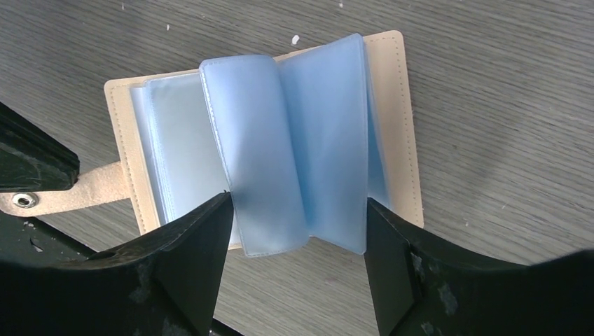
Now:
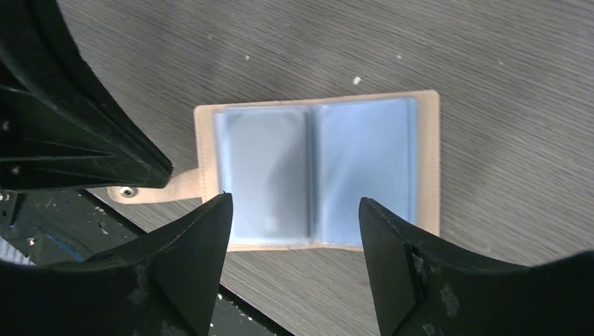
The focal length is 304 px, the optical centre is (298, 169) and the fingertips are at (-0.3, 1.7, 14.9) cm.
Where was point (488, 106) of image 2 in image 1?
[451, 53]
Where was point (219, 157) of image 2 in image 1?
[146, 144]
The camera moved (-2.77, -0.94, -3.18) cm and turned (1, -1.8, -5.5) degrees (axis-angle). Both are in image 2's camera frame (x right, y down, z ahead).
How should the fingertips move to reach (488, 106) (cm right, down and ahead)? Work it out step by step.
Same point in image 1: (451, 53)
Lens distortion: small
With the camera's turn undone = (451, 53) rotated by (-1, 1.8, 5.5) degrees = (473, 73)
Shift in y = 73 - 106 = -33 px
Pixels from centre = 73 - 169 = -96 px
Depth = (focal length * move down - pixels from centre * move ahead) / shift = (304 * (-0.94) - (-96) * (-3.18)) / (-33) = (-285.76 - 305.28) / (-33) = -591.04 / (-33) = 17.9 cm
Right of the camera = (x - centre x) * depth / focal length = (488 - 298) * 17.9 / 304 = 11.2 cm
Down from the camera = (y - centre y) * depth / focal length = (106 - 169) * 17.9 / 304 = -3.7 cm
From the fingertips = (right, down, depth) - fingertips = (11.2, -3.7, 17.9) - (-0.3, 1.7, 14.9) = (11.5, -5.4, 3.0) cm
Between the fingers? no
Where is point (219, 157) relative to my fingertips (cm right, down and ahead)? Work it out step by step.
Same point in image 1: (146, 144)
Lens distortion: small
With the camera's turn undone = (146, 144) rotated by (-1, 1.8, 5.5) degrees = (161, 136)
Shift in x = 161 - 219 = -58 px
Pixels from centre = 161 - 298 = -137 px
Depth = (focal length * move right - pixels from centre * move ahead) / shift = (304 * (-2.77) - (-137) * (-3.18)) / (-58) = (-842.08 - 435.66) / (-58) = -1277.74 / (-58) = 22.0 cm
Right of the camera = (x - centre x) * depth / focal length = (219 - 298) * 22.0 / 304 = -5.7 cm
Down from the camera = (y - centre y) * depth / focal length = (157 - 169) * 22.0 / 304 = -0.9 cm
From the fingertips = (right, down, depth) - fingertips = (-5.7, -0.9, 22.0) - (-0.3, 1.7, 14.9) = (-5.4, -2.6, 7.1) cm
Between the fingers? no
